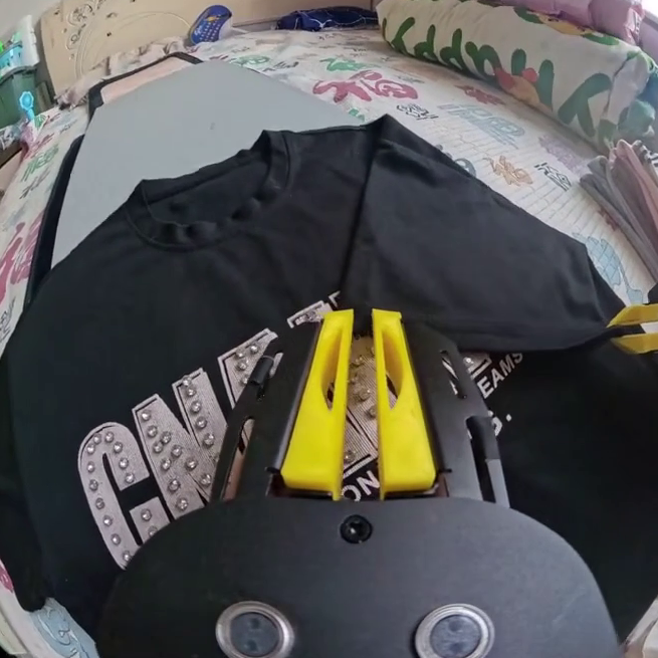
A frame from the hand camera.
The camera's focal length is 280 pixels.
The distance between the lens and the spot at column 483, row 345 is 24.3cm.
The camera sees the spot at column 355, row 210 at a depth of 32.8cm.
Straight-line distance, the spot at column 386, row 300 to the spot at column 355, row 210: 13.7cm.
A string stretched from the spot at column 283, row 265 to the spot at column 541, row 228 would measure 35.6cm.
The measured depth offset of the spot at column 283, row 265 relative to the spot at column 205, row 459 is 7.8cm.
